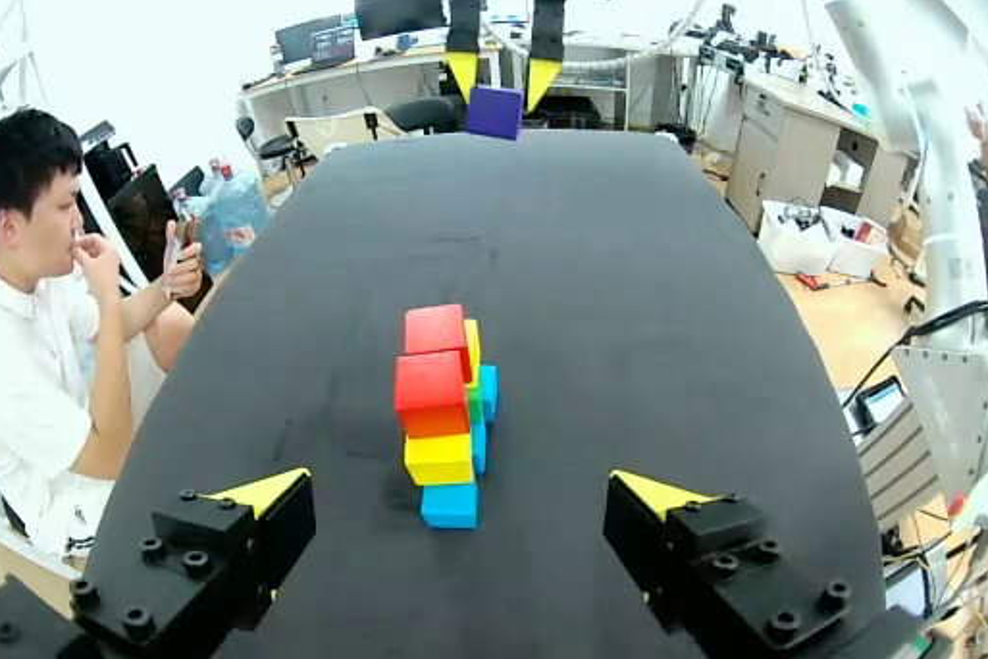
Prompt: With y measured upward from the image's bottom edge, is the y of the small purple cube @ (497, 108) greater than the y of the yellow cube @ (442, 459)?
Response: yes

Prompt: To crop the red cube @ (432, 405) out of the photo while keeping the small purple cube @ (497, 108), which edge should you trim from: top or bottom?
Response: bottom

